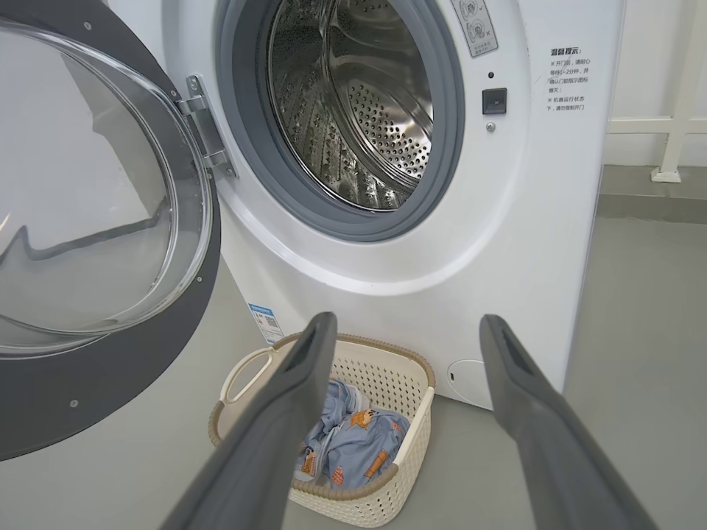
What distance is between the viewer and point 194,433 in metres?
0.654

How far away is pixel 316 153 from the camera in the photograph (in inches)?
22.69

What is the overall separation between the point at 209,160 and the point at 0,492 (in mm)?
664

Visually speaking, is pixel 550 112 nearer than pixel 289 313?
Yes

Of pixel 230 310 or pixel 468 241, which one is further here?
pixel 230 310

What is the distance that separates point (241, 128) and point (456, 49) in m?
0.303

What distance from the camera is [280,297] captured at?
652 mm

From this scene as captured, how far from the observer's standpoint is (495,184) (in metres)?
0.351

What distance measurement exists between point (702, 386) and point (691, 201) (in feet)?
1.909

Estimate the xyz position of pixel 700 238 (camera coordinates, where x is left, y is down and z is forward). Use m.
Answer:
(-0.848, -0.066, 0.786)

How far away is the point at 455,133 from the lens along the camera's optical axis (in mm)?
346

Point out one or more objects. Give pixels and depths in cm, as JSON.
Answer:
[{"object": "basket", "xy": [339, 497], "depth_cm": 37.7}, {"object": "white railing", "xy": [677, 124], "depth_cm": 82.1}]

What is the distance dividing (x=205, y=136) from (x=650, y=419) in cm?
73.8

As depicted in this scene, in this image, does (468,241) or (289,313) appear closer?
(468,241)

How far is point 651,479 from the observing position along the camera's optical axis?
408 millimetres

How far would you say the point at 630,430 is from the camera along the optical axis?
1.524ft

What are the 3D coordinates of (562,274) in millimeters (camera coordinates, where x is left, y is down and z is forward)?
(-209, 10, 346)

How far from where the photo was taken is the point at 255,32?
0.447 meters
